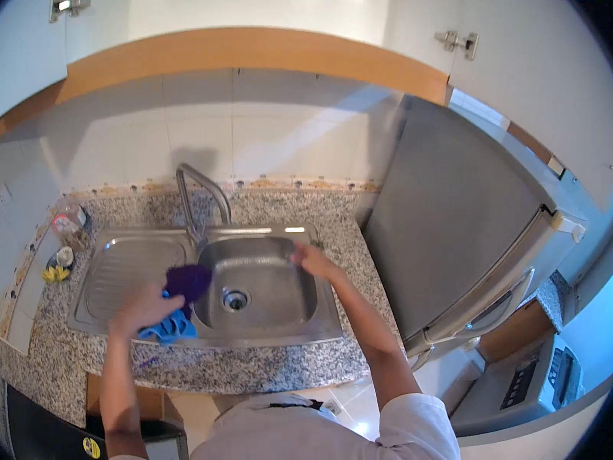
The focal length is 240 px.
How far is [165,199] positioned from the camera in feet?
2.373

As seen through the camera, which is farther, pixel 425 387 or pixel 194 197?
pixel 425 387

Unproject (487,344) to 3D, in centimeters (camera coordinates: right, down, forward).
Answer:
(141.4, 87.8, 124.0)

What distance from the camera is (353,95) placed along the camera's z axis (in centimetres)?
57.0

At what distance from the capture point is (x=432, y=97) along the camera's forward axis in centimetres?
39.4

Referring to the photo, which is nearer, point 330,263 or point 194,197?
point 330,263

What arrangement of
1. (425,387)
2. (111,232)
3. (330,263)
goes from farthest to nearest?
1. (425,387)
2. (111,232)
3. (330,263)

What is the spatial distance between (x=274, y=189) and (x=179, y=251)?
0.391m

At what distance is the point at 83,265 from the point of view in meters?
0.534

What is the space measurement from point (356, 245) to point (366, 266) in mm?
94

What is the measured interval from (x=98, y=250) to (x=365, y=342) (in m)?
0.880

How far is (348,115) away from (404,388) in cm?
68.9

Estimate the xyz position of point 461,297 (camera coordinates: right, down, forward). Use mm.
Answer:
(363, 156, 443)

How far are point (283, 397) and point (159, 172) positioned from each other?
2.509ft

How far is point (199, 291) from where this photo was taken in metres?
0.364

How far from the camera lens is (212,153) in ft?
2.171

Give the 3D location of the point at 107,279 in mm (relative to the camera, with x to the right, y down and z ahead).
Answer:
(-636, 166, 539)

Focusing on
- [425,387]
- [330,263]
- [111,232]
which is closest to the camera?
[330,263]

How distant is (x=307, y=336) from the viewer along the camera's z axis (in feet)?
1.932

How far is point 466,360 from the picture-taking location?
1269 millimetres

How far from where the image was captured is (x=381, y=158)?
77.6 centimetres

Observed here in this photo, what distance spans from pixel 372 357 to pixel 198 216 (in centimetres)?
73.1
